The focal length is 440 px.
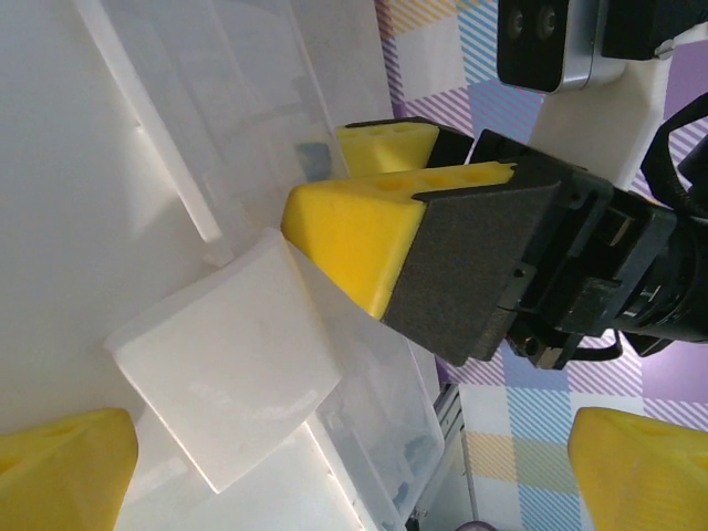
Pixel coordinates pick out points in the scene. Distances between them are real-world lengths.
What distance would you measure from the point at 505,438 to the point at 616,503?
26.78 inches

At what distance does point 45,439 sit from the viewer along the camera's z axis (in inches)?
2.92

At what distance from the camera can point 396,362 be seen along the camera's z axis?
0.173 m

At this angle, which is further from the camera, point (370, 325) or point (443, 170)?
point (370, 325)

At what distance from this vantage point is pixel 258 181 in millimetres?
129

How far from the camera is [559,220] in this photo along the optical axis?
11.8 cm

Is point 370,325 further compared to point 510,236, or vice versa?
point 370,325

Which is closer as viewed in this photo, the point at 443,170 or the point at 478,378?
the point at 443,170

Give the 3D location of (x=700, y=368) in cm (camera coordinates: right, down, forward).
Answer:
(43.4, 12.5, 52.8)

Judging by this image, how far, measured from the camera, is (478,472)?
728 mm

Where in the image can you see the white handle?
(227,387)

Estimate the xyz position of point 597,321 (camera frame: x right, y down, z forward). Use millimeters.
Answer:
(76, 17, 132)

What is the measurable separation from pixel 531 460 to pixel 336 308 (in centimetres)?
66.9

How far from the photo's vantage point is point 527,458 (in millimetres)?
677

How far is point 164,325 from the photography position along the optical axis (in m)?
0.101

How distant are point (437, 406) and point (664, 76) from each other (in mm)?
583

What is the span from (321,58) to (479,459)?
0.652 m

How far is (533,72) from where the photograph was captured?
5.82 inches
